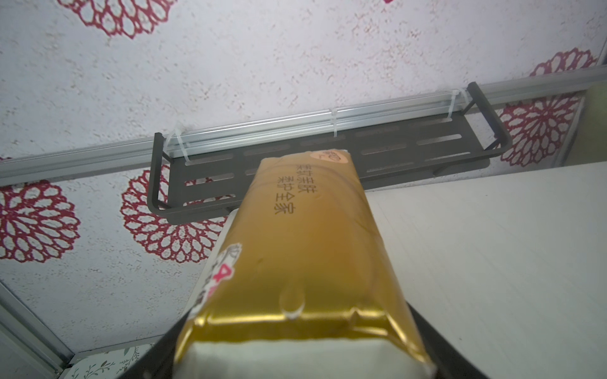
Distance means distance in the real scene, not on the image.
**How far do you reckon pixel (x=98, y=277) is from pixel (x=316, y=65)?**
57.8 cm

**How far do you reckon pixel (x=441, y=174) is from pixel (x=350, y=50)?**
22.2 cm

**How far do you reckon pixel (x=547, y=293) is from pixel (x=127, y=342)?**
75.7 cm

